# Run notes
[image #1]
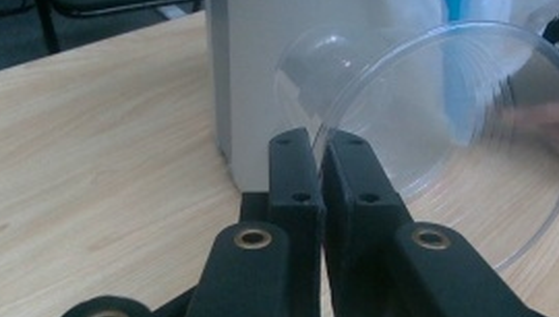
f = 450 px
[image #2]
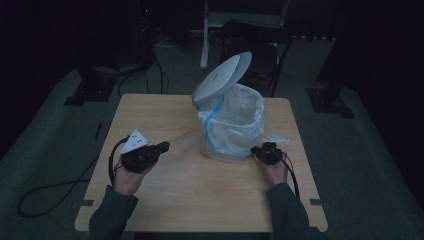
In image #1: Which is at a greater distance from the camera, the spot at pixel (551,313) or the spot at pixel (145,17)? the spot at pixel (145,17)
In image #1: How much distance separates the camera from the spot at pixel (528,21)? about 25.2 centimeters
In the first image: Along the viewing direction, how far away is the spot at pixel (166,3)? about 104.1 centimeters
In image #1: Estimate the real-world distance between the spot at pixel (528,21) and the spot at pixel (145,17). about 167.1 centimeters
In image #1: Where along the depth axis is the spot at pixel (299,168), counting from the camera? about 9.3 centimeters
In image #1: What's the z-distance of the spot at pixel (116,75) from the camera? about 45.0 centimeters
